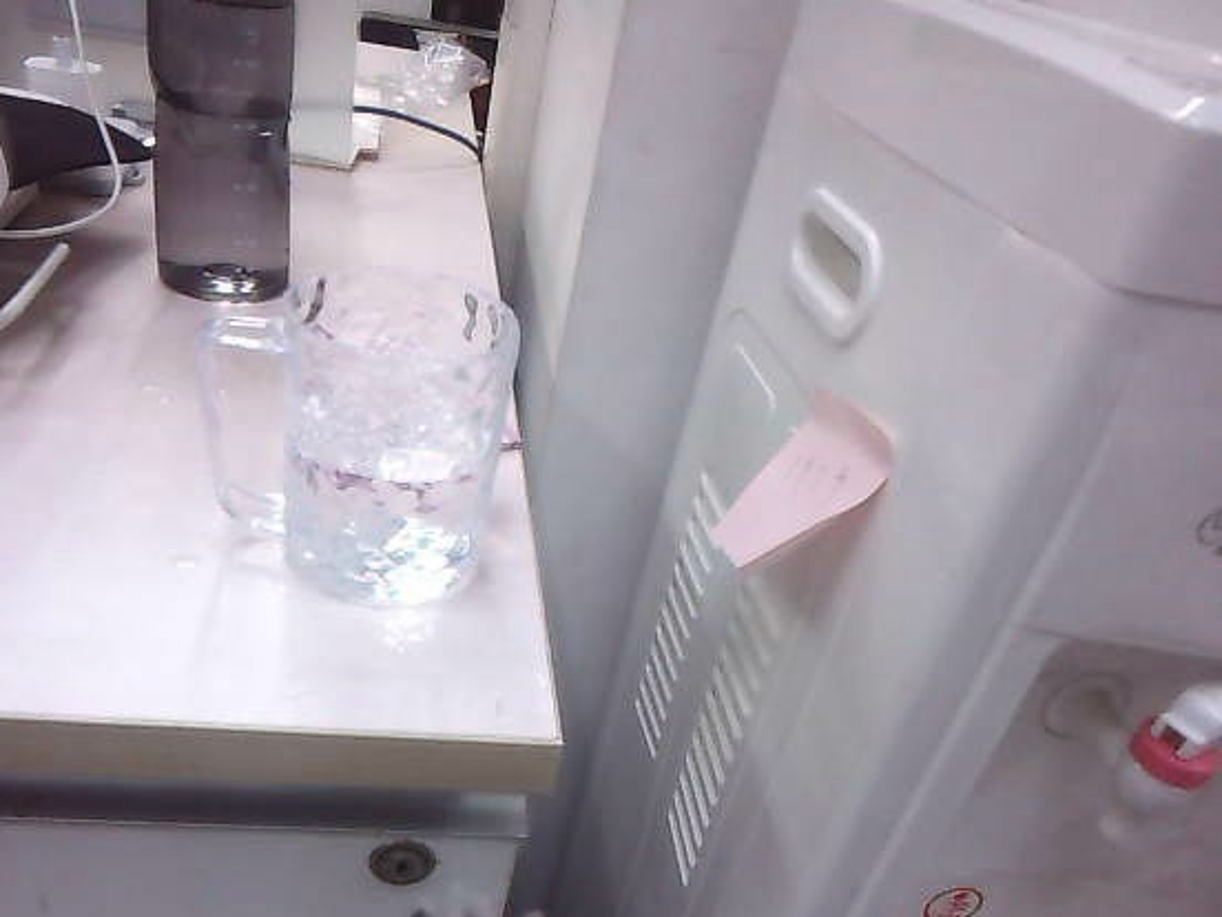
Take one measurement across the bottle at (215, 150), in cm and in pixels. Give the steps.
True size ≈ 6.6 cm
Endpoints: (156, 150), (286, 150)
Size in pixels = 286 - 156 = 130 px
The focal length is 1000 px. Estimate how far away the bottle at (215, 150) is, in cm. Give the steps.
Depth = focal length · true size / size in pixels = 1000 · 6.6 / 130 = 50.8 cm
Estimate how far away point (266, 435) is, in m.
0.443
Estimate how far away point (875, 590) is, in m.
0.349
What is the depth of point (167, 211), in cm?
53.8
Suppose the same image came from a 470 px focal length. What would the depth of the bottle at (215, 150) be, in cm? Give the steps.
Depth = focal length · true size / size in pixels = 470 · 6.6 / 130 = 23.9 cm
